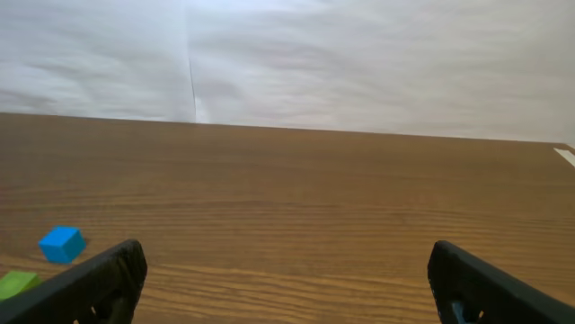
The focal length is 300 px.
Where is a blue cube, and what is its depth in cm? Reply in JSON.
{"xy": [62, 243], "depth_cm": 30.7}
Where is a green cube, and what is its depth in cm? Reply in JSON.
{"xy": [16, 283], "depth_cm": 26.0}
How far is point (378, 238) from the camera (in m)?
0.362
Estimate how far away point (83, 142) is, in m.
0.558
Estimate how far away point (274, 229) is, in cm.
37.2
